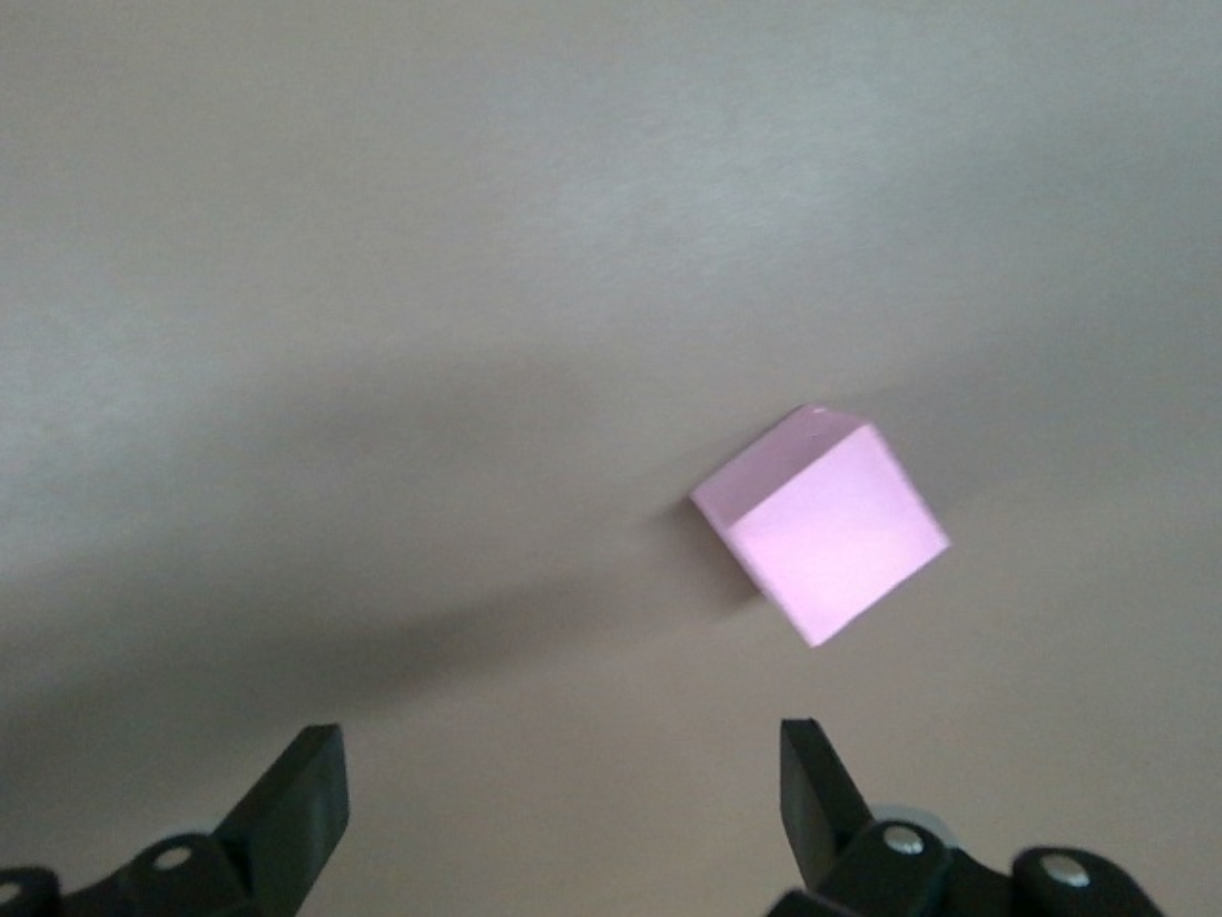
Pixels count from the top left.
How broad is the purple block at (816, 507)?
Approx. 0.07 metres
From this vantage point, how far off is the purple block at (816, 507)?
Approx. 0.27 metres
